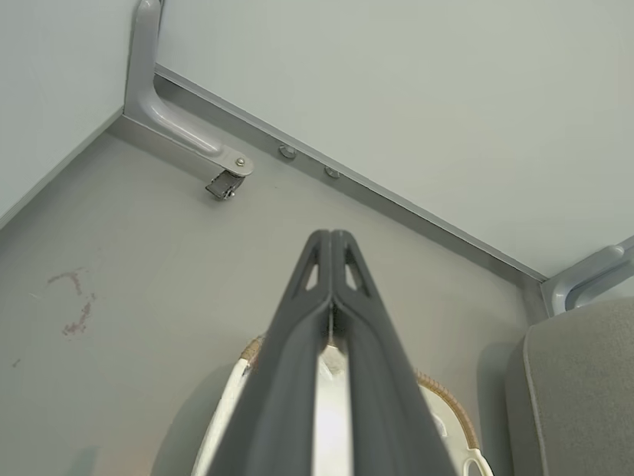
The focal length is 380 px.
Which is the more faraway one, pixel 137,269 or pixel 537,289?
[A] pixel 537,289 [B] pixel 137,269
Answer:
[A] pixel 537,289
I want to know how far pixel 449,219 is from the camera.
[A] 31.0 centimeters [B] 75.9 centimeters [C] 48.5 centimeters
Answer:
[B] 75.9 centimeters
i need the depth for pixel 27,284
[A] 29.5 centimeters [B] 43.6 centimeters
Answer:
[B] 43.6 centimeters
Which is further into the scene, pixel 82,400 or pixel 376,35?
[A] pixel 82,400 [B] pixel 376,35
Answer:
[B] pixel 376,35
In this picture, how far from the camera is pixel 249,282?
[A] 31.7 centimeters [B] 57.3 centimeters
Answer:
[B] 57.3 centimeters
